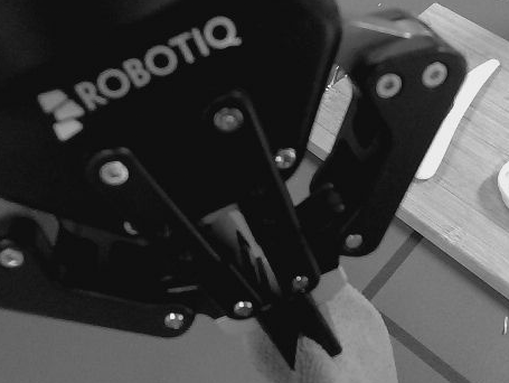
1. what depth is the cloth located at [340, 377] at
15.8 cm
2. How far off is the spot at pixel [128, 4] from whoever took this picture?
7.9 cm
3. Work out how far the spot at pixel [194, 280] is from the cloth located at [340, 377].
6.1 cm
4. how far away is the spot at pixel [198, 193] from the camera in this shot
10.9 cm
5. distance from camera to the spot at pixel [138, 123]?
9.4 cm
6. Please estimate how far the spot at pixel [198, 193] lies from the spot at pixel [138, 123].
2.1 cm
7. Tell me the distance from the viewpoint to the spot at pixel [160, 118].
9.5 cm
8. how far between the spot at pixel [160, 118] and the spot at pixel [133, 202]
2.0 cm
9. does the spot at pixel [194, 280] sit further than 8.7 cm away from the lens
Yes
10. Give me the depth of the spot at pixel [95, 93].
8.8 cm
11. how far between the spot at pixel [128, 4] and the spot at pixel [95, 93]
1.7 cm
